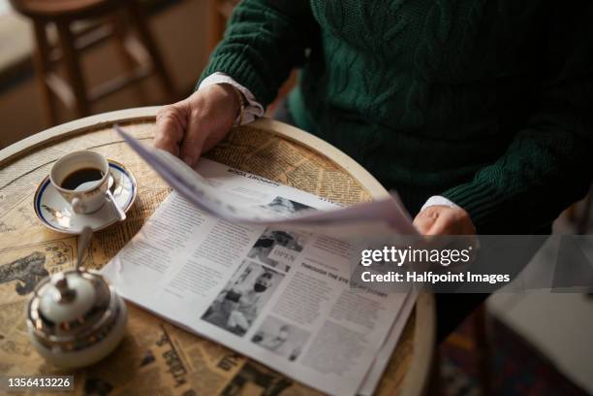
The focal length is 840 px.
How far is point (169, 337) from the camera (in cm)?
86.0
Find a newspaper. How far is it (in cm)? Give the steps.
Location: (263, 276)
Edge pixels: (152, 217), (396, 340)
Size in pixels = √((396 − 152)² + (340 − 217)²) = 273 px
Real size ≈ 28.7 cm
Distance = focal length × real size / size in pixels = 840 × 28.7 / 273 = 88.3 cm
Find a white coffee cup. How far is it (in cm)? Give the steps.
Location: (85, 190)
Edge pixels: (70, 153), (95, 211)
Size in pixels = √((95 − 70)² + (211 − 153)²) = 63 px
Real size ≈ 7.0 cm
Distance = focal length × real size / size in pixels = 840 × 7.0 / 63 = 93.3 cm
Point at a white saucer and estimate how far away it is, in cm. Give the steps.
Location: (76, 221)
Edge pixels: (37, 215), (136, 190)
Size in pixels = √((136 − 37)² + (215 − 190)²) = 102 px
Real size ≈ 11.7 cm
Distance = focal length × real size / size in pixels = 840 × 11.7 / 102 = 96.4 cm
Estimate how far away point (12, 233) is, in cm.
95.0
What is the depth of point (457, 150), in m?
1.078
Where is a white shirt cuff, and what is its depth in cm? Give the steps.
Location: (251, 100)
Edge pixels: (210, 75), (261, 115)
Size in pixels = √((261 − 210)² + (115 − 75)²) = 65 px
Real size ≈ 8.3 cm
Distance = focal length × real size / size in pixels = 840 × 8.3 / 65 = 107.3 cm
